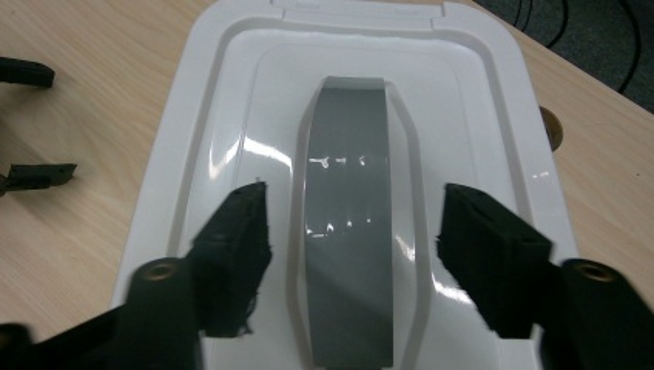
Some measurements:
For my depth test, please say which of the spot at pixel <22, 292> and the spot at pixel <114, 87> is the farther object.
Answer: spot at pixel <114, 87>
What's farther from the viewpoint: the spot at pixel <637, 33> or the spot at pixel <617, 259>?
Answer: spot at pixel <637, 33>
Could you work out the distance between the spot at pixel <617, 259> and the spot at pixel <463, 73>? Measure in millimeters. Leave out the unit.
Answer: 210
Where along the depth axis is the spot at pixel <64, 227>, counting from the camera? Measure in millimeters. Leave out the unit.
Answer: 270
